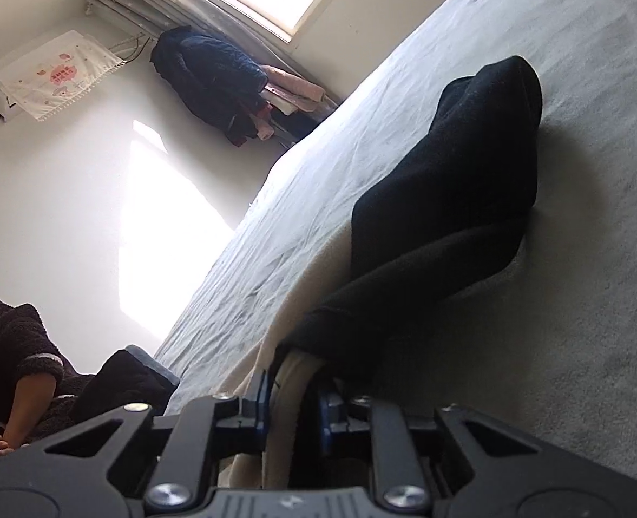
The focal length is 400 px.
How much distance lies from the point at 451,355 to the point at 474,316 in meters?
0.02

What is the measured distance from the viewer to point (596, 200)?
0.15 m

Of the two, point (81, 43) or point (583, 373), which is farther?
point (81, 43)

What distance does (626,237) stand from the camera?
0.12 m

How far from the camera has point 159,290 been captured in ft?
6.62

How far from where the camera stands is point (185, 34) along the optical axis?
7.602 ft

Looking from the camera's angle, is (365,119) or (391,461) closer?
(391,461)

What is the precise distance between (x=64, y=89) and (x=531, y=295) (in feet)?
8.55

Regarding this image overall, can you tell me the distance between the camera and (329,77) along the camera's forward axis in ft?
8.27

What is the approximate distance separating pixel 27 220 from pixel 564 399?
7.366ft

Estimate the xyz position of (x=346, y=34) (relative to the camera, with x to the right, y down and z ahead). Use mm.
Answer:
(195, -1421, 2268)

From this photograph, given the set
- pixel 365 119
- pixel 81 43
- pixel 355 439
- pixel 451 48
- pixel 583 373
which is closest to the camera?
pixel 355 439

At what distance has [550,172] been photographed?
0.630 feet

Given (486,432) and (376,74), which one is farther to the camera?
(376,74)

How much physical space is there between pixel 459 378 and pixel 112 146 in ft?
8.16

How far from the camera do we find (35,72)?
72.08 inches

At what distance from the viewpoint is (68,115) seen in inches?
79.66

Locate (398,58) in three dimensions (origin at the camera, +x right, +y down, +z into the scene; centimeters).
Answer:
(23.5, -57.2, 103.4)

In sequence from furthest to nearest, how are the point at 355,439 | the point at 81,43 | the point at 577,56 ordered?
the point at 81,43
the point at 577,56
the point at 355,439

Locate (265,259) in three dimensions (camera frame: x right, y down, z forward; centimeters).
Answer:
(-9.7, 0.0, 73.8)

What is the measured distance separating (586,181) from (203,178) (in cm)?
249.4

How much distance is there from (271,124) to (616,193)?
268.3 centimetres

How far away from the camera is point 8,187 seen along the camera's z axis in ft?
5.48
